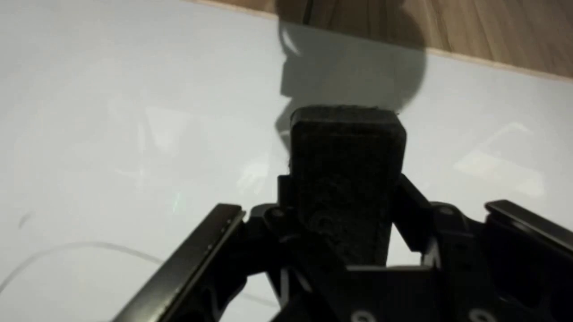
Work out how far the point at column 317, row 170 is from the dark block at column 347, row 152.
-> 1.6 cm
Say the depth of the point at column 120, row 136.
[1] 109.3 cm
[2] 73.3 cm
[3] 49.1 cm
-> 3
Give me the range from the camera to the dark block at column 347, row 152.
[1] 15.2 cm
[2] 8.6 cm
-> 1
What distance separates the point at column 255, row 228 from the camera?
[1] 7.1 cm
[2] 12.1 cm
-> 2
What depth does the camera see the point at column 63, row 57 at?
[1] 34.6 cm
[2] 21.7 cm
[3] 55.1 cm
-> 3
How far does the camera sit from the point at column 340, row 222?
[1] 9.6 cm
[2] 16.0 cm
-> 2
